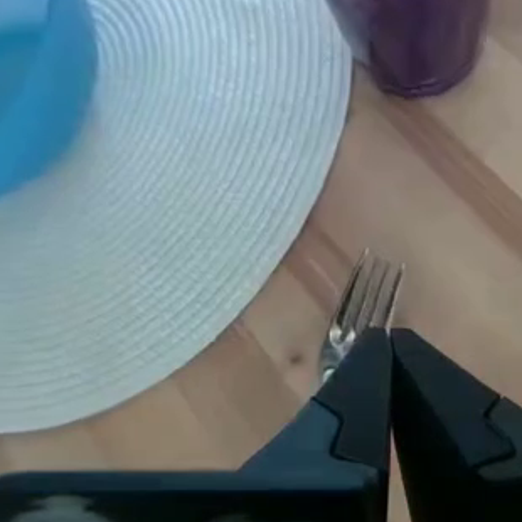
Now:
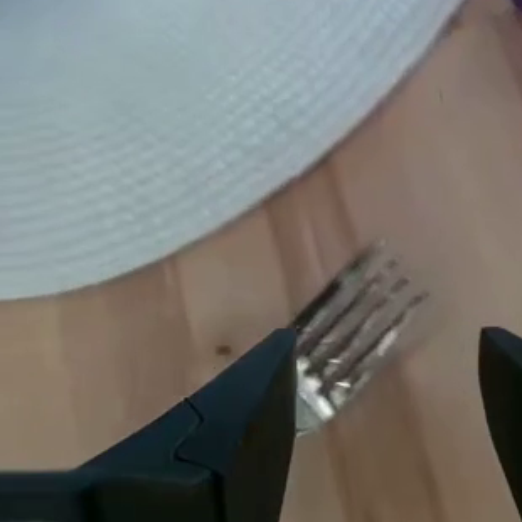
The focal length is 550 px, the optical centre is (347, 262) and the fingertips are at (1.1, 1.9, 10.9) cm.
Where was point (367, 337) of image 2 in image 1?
[385, 295]
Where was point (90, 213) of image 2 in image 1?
[171, 314]
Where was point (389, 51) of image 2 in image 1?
[320, 143]
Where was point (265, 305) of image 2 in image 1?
[310, 322]
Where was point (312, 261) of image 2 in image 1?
[327, 282]
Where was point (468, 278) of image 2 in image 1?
[426, 249]
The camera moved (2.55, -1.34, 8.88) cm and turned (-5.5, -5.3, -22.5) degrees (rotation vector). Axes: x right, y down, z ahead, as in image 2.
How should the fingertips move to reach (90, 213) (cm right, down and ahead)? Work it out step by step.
In image 1: (171, 314)
Lens distortion: small
Corrected for the turn = (171, 314) rotated by (5.5, 5.3, 22.5) degrees = (228, 202)
Shift in x = 228 - 90 = 138 px
Pixels from centre = 228 - 347 = -119 px
Depth = (focal length * move right - pixels from centre * move ahead) / shift = (550 * 2.55 - (-119) * 8.88) / 138 = (1402.5 - (-1056.72)) / 138 = 2459.22 / 138 = 17.8 cm
Right of the camera = (x - centre x) * depth / focal length = (90 - 347) * 17.8 / 550 = -8.3 cm
Down from the camera = (y - centre y) * depth / focal length = (213 - 262) * 17.8 / 550 = -1.6 cm
From the fingertips = (right, down, depth) - fingertips = (-8.3, -1.6, 17.8) - (1.1, 1.9, 10.9) = (-9.4, -3.5, 6.9) cm
Between the fingers? no
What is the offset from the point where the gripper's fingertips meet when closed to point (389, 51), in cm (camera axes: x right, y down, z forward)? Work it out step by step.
In image 1: (320, 143)
Lens distortion: small
Corrected for the turn = (320, 143) rotated by (5.5, 5.3, 22.5) degrees = (429, 96)
Shift in y = 96 - 51 = 45 px
Pixels from centre = 96 - 262 = -166 px
Depth = (focal length * move down - pixels from centre * move ahead) / shift = (550 * (-1.34) - (-166) * 8.88) / 45 = (-737 - (-1474.08)) / 45 = 737.08 / 45 = 16.4 cm
Right of the camera = (x - centre x) * depth / focal length = (389 - 347) * 16.4 / 550 = 1.3 cm
Down from the camera = (y - centre y) * depth / focal length = (51 - 262) * 16.4 / 550 = -6.3 cm
From the fingertips = (right, down, depth) - fingertips = (1.3, -6.3, 16.4) - (1.1, 1.9, 10.9) = (0.2, -8.2, 5.5) cm
Between the fingers? no
